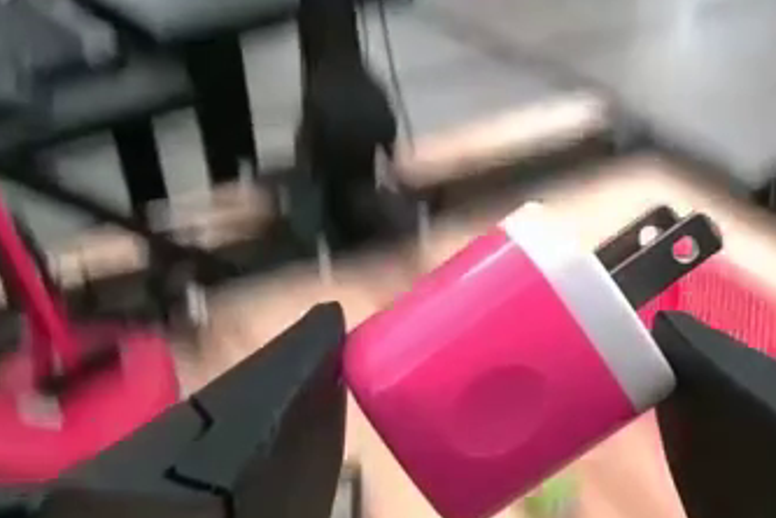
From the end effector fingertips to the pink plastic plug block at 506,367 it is 0.018 m.
